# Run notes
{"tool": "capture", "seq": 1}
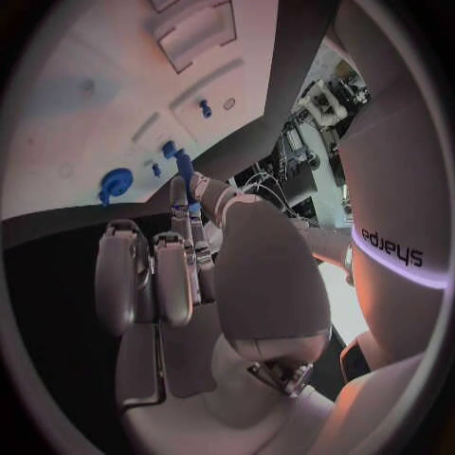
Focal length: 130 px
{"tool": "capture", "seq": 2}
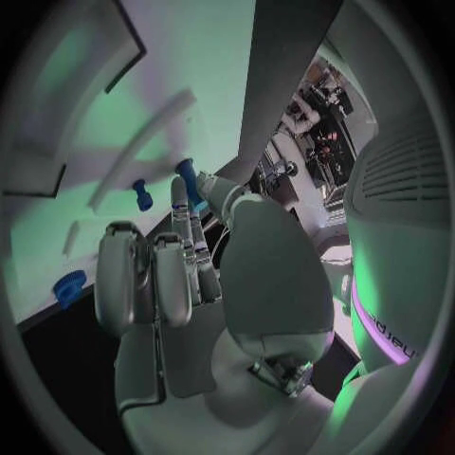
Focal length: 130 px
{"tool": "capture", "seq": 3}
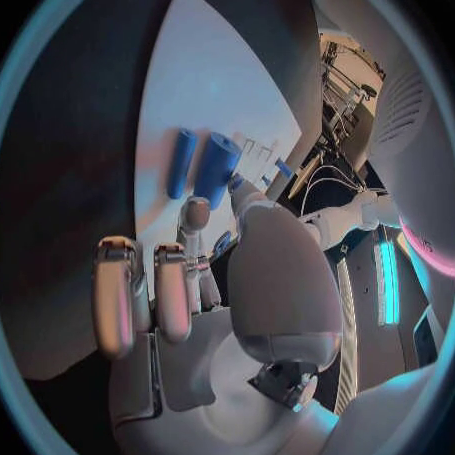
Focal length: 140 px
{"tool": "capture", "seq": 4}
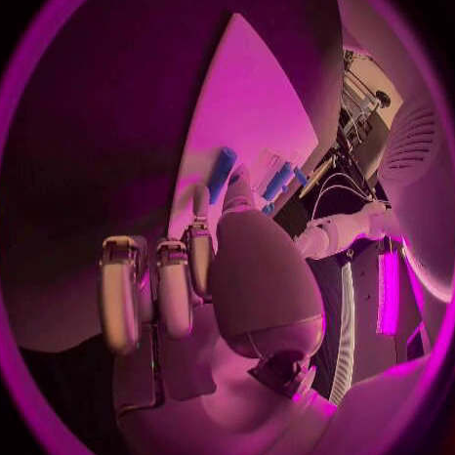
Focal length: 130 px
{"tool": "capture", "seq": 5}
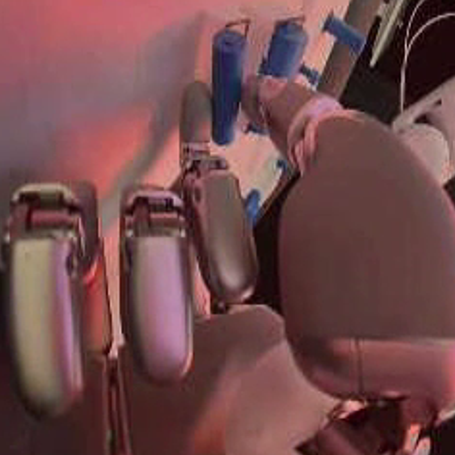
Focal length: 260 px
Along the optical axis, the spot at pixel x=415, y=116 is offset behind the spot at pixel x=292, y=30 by 7.6 in.
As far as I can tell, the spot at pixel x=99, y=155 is 4.0 in from the camera.
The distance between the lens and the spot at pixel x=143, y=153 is 4.9 in.
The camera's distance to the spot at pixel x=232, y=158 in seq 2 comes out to 9.1 in.
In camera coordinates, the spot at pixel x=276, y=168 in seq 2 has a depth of 54.4 in.
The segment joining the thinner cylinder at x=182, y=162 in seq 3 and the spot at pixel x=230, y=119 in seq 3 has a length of 2.6 in.
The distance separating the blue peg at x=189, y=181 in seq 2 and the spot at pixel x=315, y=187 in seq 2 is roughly 145.9 in.
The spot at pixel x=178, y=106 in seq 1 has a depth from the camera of 5.4 in.
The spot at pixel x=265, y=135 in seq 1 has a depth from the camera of 15.0 in.
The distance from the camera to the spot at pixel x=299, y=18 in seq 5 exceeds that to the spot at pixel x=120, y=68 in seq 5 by 1.8 in.
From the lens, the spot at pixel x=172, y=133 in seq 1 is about 7.0 in away.
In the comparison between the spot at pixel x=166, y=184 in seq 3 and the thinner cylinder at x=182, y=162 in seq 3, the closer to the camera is the thinner cylinder at x=182, y=162 in seq 3.
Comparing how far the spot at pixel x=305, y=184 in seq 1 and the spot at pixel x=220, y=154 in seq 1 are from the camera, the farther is the spot at pixel x=305, y=184 in seq 1.
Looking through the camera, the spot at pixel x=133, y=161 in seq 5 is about 4.8 in away.
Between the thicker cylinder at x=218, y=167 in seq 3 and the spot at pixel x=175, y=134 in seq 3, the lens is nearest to the spot at pixel x=175, y=134 in seq 3.
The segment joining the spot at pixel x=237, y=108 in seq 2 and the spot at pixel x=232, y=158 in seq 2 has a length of 4.7 in.
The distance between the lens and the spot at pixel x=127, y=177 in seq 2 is 3.1 in.
